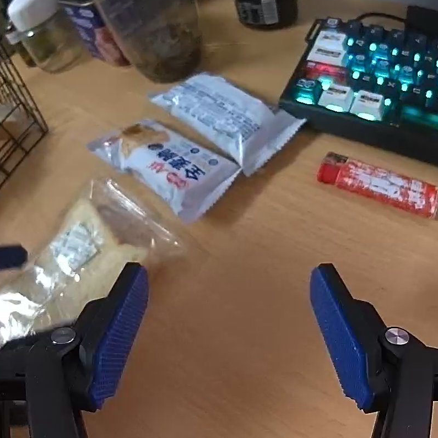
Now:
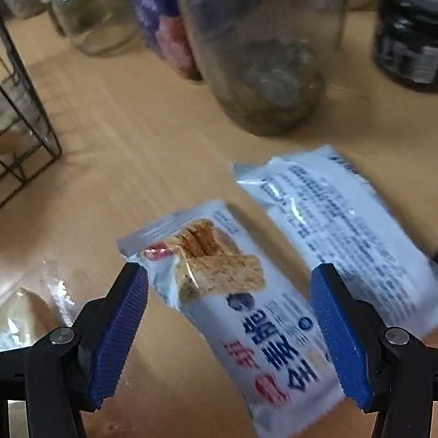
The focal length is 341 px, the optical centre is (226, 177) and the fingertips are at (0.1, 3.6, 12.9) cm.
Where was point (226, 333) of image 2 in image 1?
[147, 161]
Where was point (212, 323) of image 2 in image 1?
[141, 160]
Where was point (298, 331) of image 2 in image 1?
[190, 154]
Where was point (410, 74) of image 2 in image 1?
[262, 20]
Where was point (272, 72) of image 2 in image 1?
[165, 42]
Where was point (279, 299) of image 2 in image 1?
[178, 144]
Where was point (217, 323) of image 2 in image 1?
[142, 158]
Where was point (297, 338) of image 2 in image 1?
[189, 156]
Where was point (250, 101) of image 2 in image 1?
[153, 60]
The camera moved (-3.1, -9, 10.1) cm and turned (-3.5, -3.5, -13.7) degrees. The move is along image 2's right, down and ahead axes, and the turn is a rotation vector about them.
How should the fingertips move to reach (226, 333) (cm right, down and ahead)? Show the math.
Same point in image 1: (147, 161)
Lens distortion: large, but it has little effect on this depth
With the camera's turn undone = (147, 161) rotated by (3.5, 3.5, 13.7) degrees = (177, 125)
Disparity in y = 125 − 333 = -208 px
Pixels from centre = 125 − 177 = -52 px
Depth = (focal length × move down − pixels from centre × move ahead) ÷ disparity = (341 × (-9) − (-52) × 10.1) ÷ (-208) = (-3069 − (-525.2)) ÷ (-208) = -2543.8 ÷ (-208) = 12.2 cm
Right of the camera ≈ 0.0 cm
Down from the camera ≈ 6.0 cm
From the fingertips = (right, down, depth) − fingertips = (0.0, 6.0, 12.2) − (0.1, 3.6, 12.9) = (-0.1, 2.4, -0.7) cm
Is that point where the fingertips would close? no
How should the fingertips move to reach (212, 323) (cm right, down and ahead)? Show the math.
Same point in image 1: (141, 160)
Lens distortion: large, but it has little effect on this depth
With the camera's turn undone = (141, 160) rotated by (3.5, 3.5, 13.7) degrees = (171, 122)
Disparity in y = 122 − 323 = -201 px
Pixels from centre = 122 − 177 = -55 px
Depth = (focal length × move down − pixels from centre × move ahead) ÷ disparity = (341 × (-9) − (-55) × 10.1) ÷ (-201) = (-3069 − (-555.5)) ÷ (-201) = -2513.5 ÷ (-201) = 12.5 cm
Right of the camera ≈ -0.6 cm
Down from the camera ≈ 5.7 cm
From the fingertips = (right, down, depth) − fingertips = (-0.6, 5.7, 12.5) − (0.1, 3.6, 12.9) = (-0.7, 2.1, -0.4) cm
Is that point where the fingertips would close? no
